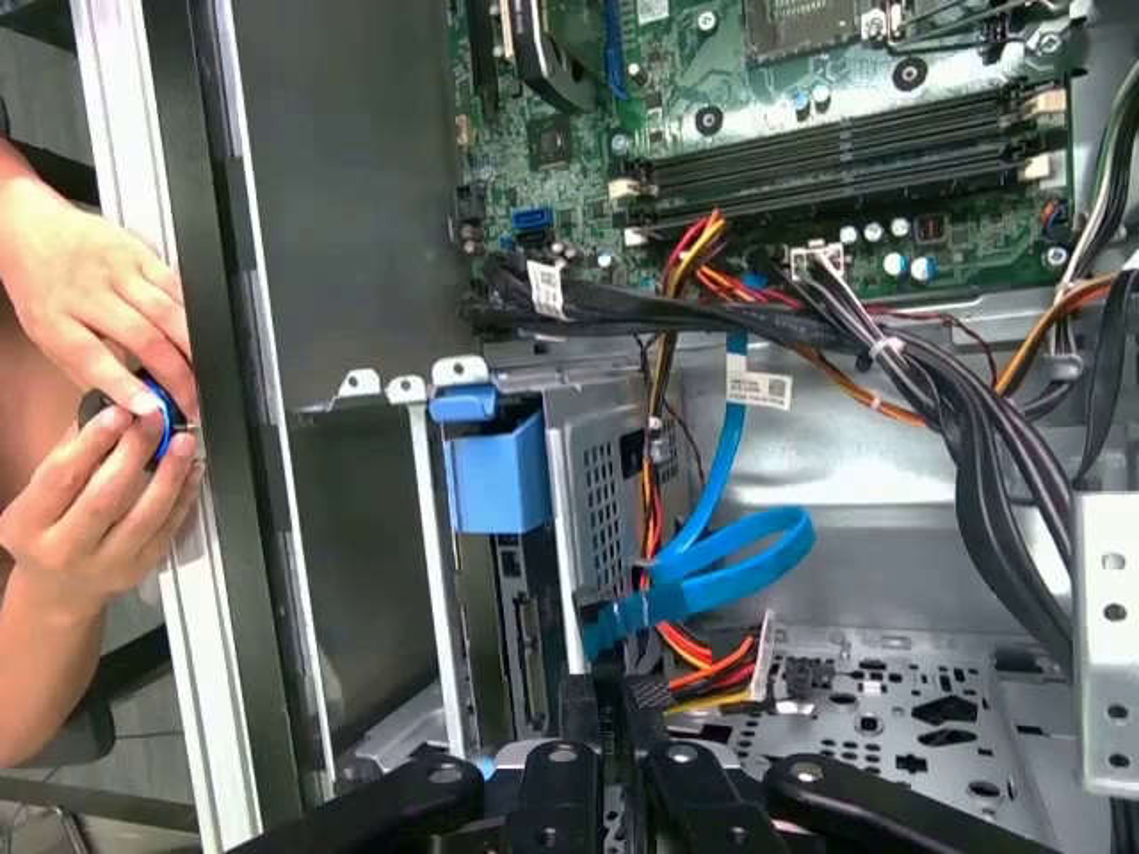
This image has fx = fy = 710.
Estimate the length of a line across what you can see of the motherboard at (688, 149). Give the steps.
True size ≈ 24.3 cm
Edges: (460, 149), (1068, 149)
Size in the image = 1068 - 460 = 608 px
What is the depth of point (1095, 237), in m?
0.23
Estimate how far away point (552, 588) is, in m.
0.20
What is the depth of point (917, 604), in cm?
29.5
